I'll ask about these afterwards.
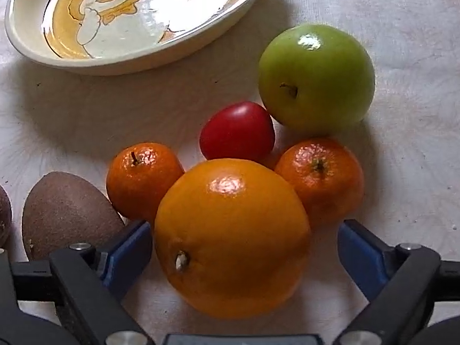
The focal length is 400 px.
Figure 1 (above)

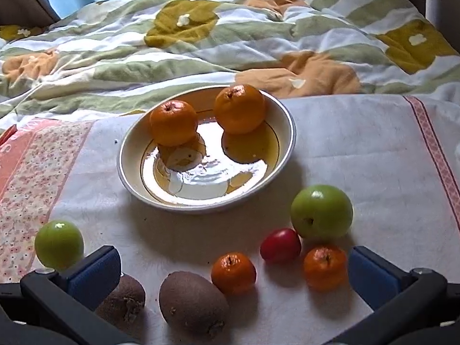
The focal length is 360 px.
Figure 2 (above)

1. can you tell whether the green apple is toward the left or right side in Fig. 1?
right
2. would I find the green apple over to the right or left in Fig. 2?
right
